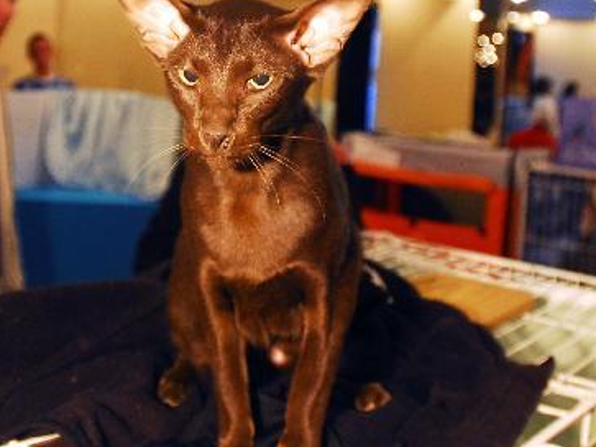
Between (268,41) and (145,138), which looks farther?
(145,138)

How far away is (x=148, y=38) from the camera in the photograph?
2.28ft

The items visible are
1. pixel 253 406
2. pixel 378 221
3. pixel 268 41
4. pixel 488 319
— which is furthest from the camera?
pixel 378 221

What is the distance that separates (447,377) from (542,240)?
5.21ft

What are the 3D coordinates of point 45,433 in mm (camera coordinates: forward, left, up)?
(709, 189, -156)

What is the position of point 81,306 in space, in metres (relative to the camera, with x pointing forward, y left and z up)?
(0.97, 0.22, -0.08)

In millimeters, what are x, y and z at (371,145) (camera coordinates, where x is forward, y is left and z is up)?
(2802, -220, 232)

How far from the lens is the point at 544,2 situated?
2.76 meters

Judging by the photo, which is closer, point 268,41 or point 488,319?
point 268,41

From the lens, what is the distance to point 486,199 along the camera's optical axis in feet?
8.43

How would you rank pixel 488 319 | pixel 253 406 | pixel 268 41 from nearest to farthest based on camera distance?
1. pixel 268 41
2. pixel 253 406
3. pixel 488 319

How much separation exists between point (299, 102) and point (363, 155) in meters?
2.14

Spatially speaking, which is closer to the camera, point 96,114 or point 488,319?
point 488,319

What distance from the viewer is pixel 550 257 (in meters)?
2.38

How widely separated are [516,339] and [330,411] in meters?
0.34

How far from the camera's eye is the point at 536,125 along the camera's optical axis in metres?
2.82

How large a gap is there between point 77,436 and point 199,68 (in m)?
0.28

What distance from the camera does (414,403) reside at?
809 millimetres

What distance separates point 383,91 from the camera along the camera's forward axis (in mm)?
3135

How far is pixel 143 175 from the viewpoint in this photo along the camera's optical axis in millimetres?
2939

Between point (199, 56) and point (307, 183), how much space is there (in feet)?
0.40

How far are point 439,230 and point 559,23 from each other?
2.48 feet

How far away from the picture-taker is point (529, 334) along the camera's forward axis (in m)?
1.07
